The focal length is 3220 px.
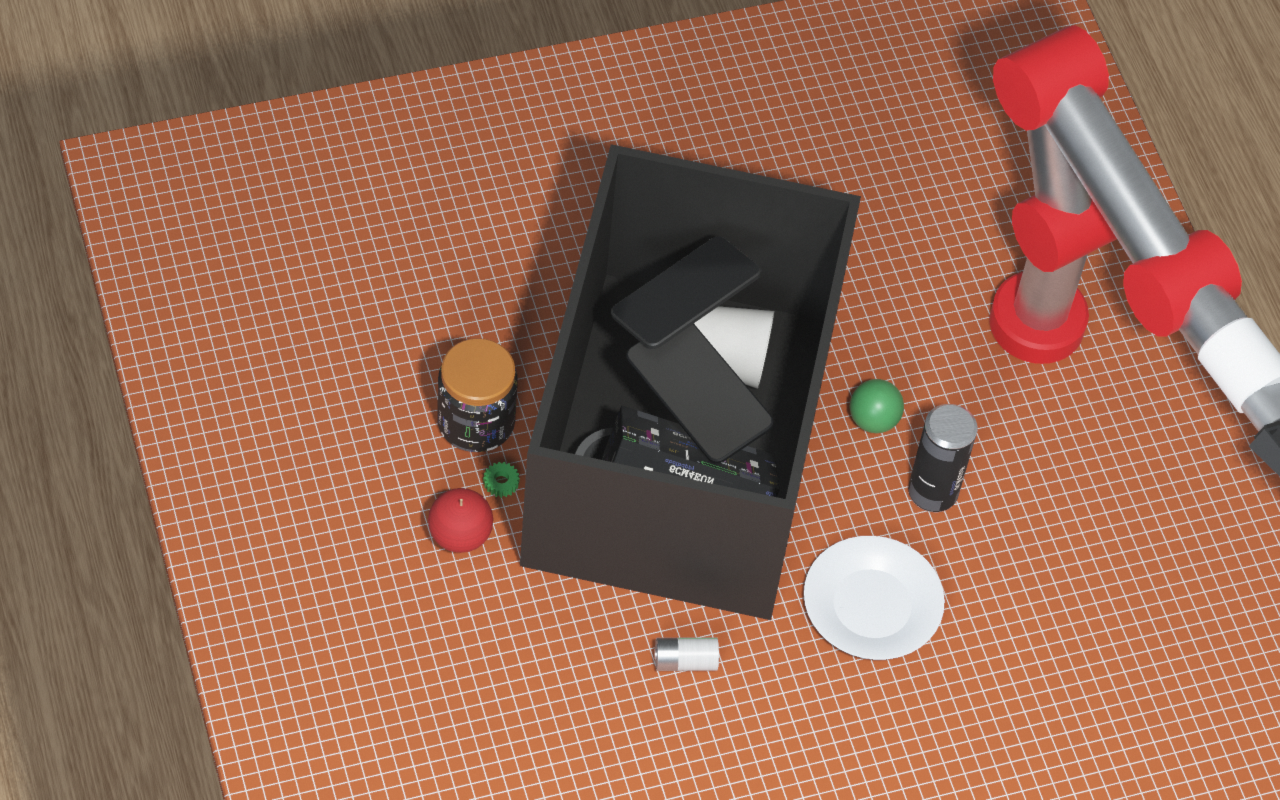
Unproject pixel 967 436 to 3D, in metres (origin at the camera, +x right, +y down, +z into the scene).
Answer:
(0.328, 0.036, 3.217)

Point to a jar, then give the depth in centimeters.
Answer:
(477, 395), 324.1 centimeters

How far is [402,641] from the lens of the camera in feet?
10.509

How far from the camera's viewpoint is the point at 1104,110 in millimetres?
3170

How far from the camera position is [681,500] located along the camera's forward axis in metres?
3.086

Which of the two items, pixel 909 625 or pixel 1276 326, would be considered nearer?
pixel 909 625

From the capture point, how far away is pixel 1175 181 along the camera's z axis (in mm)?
4688

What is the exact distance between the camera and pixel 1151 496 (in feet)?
10.993

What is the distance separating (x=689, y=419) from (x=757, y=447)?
17.3cm

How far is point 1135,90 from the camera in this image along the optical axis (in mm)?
4774

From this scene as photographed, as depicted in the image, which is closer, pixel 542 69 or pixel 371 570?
pixel 371 570

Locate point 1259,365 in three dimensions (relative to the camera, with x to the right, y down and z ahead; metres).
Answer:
(0.593, -0.033, 3.081)

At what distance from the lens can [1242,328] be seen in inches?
122.02

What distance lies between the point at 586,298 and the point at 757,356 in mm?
197

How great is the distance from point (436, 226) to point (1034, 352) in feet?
2.153

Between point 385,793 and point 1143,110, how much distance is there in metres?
2.081

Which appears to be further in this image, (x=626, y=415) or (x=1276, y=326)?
(x=1276, y=326)

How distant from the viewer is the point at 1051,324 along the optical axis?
133.96 inches

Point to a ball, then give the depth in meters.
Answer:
(876,406), 3.327 meters
